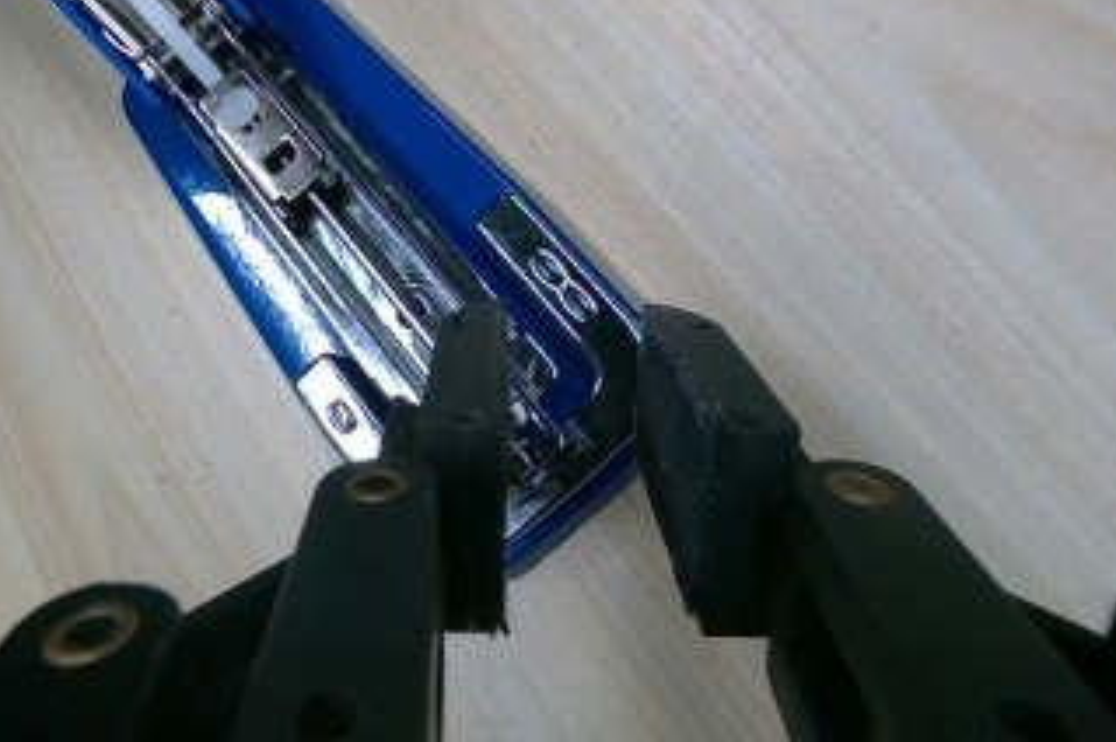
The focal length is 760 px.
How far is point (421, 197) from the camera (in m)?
0.14
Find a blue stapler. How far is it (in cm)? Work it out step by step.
Pixel: (369, 225)
Edge pixels: (218, 265), (409, 86)
Size in pixels = √((409 - 218)² + (265 - 86)²) = 262 px
True size ≈ 5.1 cm
Depth = focal length × true size / size in pixels = 760 × 5.1 / 262 = 14.8 cm
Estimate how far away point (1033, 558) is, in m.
0.12
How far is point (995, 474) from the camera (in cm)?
12.3
